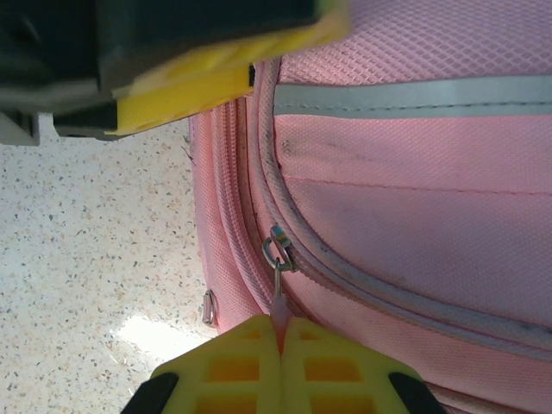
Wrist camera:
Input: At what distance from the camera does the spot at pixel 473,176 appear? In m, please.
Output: From the viewpoint of this photo, the spot at pixel 473,176 is 0.095 meters away.
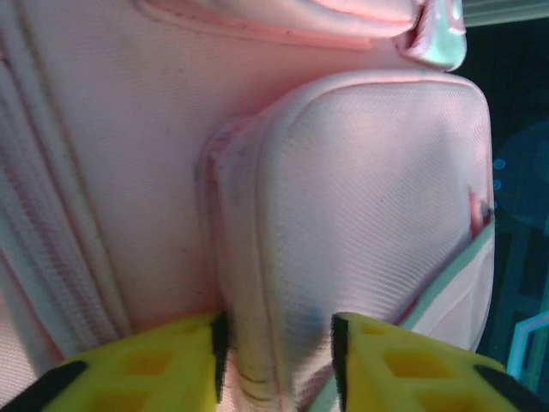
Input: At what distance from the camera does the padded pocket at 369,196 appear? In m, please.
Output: From the viewpoint of this photo, the padded pocket at 369,196 is 0.125 meters away.
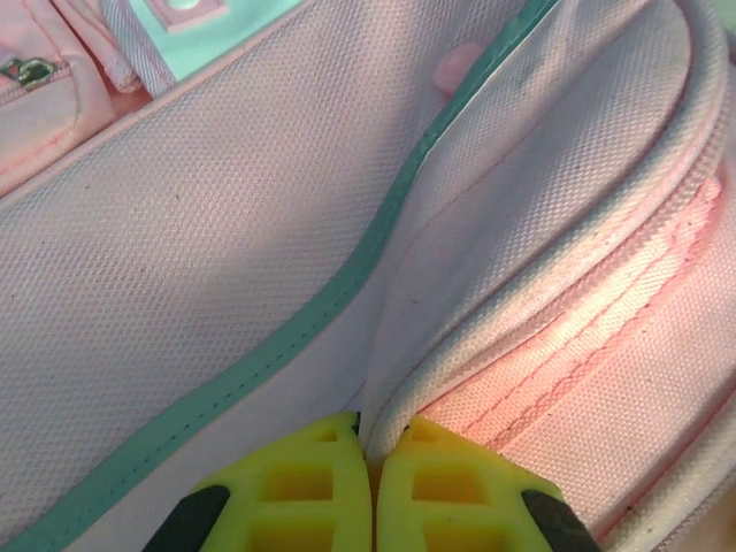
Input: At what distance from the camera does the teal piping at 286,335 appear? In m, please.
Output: From the viewpoint of this photo, the teal piping at 286,335 is 0.127 meters away.
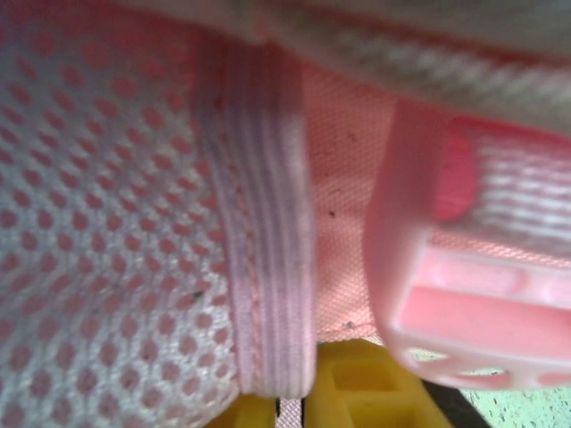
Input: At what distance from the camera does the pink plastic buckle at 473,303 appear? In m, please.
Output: From the viewpoint of this photo, the pink plastic buckle at 473,303 is 0.065 meters away.
